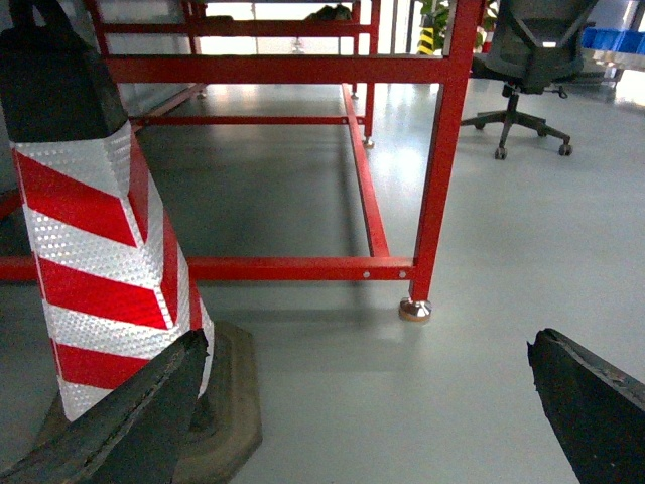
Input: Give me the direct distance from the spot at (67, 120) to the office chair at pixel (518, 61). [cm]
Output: 191.6
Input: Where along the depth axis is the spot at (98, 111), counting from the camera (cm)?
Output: 45.1
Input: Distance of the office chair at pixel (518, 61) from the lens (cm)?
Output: 180.9
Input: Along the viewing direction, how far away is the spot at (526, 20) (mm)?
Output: 1711
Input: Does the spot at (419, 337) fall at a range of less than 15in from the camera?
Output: no
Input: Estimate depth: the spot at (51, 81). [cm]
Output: 42.6
